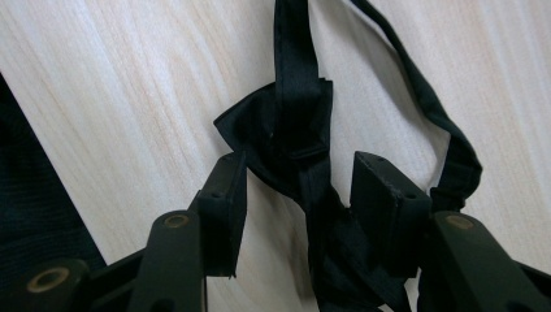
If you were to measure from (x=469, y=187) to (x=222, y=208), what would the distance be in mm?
103

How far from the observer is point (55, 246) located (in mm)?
131

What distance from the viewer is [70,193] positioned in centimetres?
11.9

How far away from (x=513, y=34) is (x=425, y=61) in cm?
4.0

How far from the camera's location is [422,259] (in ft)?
0.229

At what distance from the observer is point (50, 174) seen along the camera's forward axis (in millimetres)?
122

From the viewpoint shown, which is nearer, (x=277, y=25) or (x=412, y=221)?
(x=412, y=221)

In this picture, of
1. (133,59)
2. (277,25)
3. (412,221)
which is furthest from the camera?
(133,59)

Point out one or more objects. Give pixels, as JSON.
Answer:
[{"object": "black bow tie", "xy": [286, 130]}]

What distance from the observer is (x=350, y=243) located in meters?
0.110

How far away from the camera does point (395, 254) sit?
7.3cm

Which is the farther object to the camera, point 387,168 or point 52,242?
point 52,242

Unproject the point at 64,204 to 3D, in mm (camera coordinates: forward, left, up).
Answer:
(128, 96, -22)

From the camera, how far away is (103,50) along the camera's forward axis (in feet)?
0.370

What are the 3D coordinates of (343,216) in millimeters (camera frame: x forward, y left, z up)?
(98, -24, -21)

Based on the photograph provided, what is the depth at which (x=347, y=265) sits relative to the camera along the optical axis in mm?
114

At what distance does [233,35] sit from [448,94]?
9.5cm

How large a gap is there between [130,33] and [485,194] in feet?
0.554
